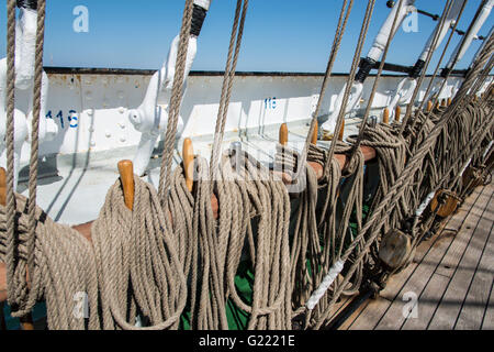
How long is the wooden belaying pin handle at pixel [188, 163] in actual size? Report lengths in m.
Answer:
0.160 m.
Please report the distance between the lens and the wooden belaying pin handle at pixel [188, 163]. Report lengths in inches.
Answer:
43.7 in.
